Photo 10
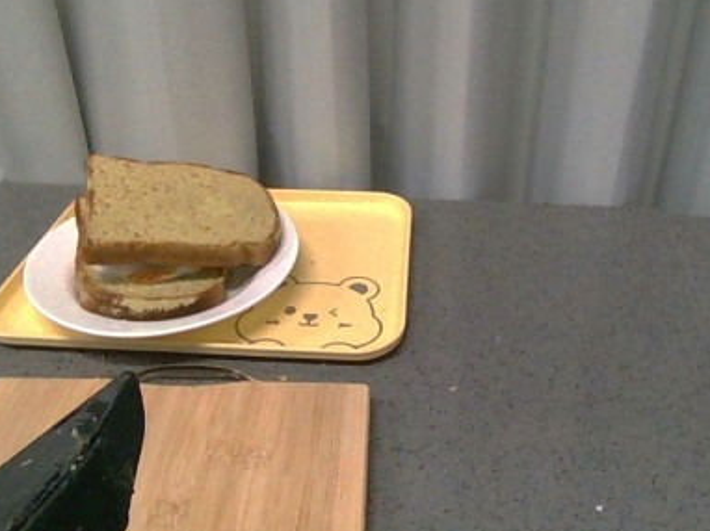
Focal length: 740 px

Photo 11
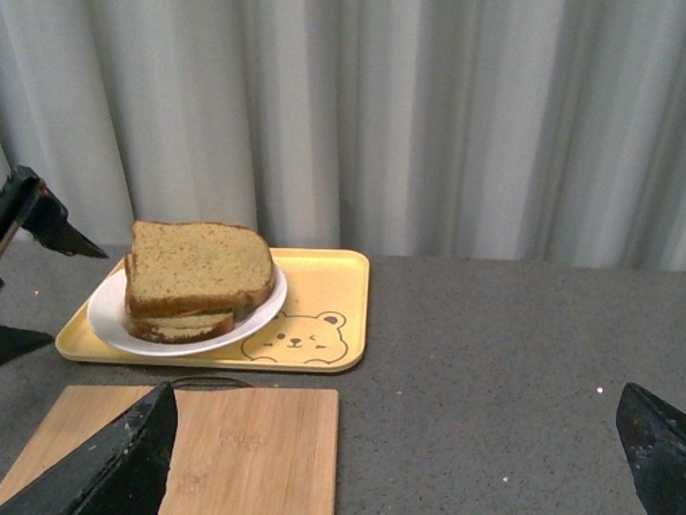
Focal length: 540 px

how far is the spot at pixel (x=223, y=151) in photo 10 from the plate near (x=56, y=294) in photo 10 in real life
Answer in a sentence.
Going straight from the plate near (x=56, y=294) in photo 10 to the spot at pixel (x=223, y=151) in photo 10 covers 22.9 centimetres.
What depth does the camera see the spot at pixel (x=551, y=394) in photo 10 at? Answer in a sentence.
In camera coordinates, the spot at pixel (x=551, y=394) in photo 10 has a depth of 48.6 centimetres.
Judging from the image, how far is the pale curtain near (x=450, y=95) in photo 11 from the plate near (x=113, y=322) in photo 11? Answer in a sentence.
In the real scene, the pale curtain near (x=450, y=95) in photo 11 and the plate near (x=113, y=322) in photo 11 are separated by 46.3 centimetres, point to point.
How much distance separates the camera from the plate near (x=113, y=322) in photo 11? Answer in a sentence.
The camera is separated from the plate near (x=113, y=322) in photo 11 by 53.1 centimetres.
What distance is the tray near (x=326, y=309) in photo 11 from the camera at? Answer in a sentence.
The photo places the tray near (x=326, y=309) in photo 11 at a depth of 59.9 centimetres.
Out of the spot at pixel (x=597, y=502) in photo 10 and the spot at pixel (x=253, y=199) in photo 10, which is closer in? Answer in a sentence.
Weighing the spot at pixel (x=597, y=502) in photo 10 against the spot at pixel (x=253, y=199) in photo 10 for camera distance, the nearer is the spot at pixel (x=597, y=502) in photo 10.
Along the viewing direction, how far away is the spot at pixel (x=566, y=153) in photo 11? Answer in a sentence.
Looking through the camera, the spot at pixel (x=566, y=153) in photo 11 is about 67.7 centimetres away.
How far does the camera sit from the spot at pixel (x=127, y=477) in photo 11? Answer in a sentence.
The depth at the spot at pixel (x=127, y=477) in photo 11 is 7.9 centimetres.
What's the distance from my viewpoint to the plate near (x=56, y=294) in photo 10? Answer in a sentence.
From the lens, the plate near (x=56, y=294) in photo 10 is about 53.8 centimetres away.
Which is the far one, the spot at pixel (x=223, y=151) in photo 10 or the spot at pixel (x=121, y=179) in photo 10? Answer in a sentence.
Checking the spot at pixel (x=223, y=151) in photo 10 against the spot at pixel (x=121, y=179) in photo 10, the farther from the camera turns out to be the spot at pixel (x=223, y=151) in photo 10.
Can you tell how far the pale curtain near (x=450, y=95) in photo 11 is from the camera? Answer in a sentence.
The z-distance from the camera to the pale curtain near (x=450, y=95) in photo 11 is 65.9 centimetres.
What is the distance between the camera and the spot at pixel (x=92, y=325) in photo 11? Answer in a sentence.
The spot at pixel (x=92, y=325) in photo 11 lies at roughly 51.9 centimetres from the camera.
